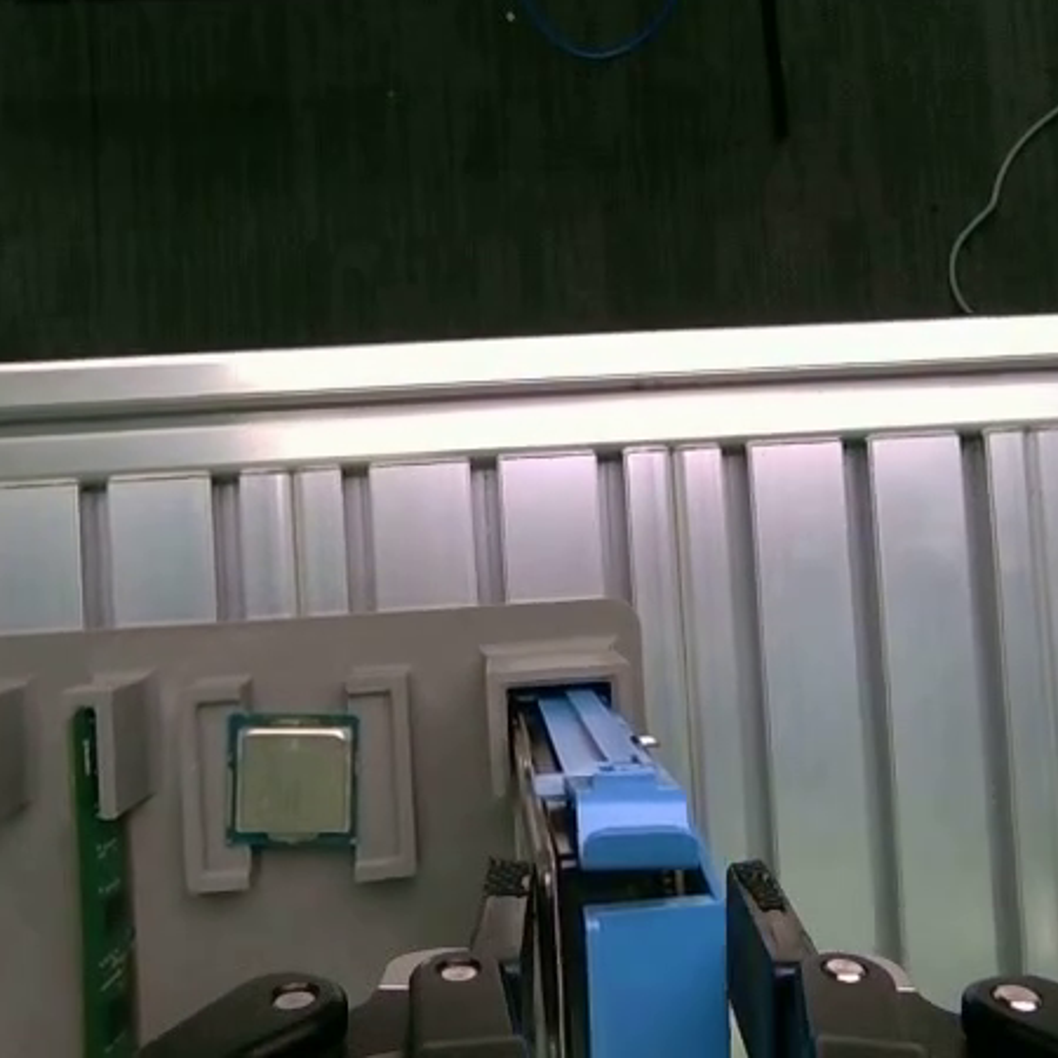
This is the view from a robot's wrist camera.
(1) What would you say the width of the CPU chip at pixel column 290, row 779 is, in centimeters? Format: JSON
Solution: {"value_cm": 3.5}
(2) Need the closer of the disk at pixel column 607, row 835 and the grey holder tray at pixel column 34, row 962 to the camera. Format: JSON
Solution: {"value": "disk"}
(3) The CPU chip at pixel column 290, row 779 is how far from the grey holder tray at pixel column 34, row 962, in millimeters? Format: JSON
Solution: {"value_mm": 94}
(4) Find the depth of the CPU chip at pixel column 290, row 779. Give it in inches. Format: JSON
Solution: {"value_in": 10.3}
